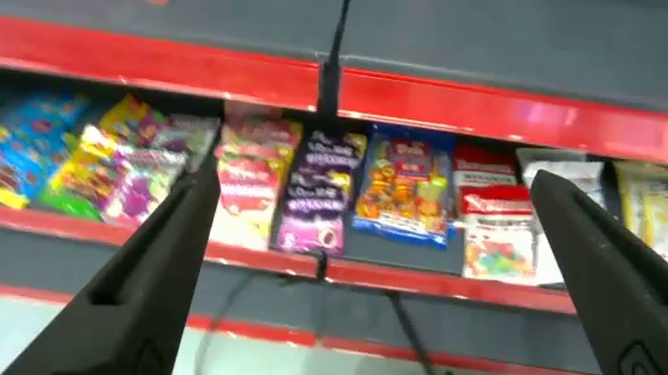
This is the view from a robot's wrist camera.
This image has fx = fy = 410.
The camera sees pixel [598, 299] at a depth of 9 cm.
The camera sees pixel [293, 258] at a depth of 64 cm.
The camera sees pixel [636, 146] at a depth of 32 cm.
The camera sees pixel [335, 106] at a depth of 33 cm.
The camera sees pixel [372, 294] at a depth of 99 cm.
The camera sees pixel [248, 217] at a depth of 66 cm.
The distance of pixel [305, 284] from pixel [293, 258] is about 37 cm.
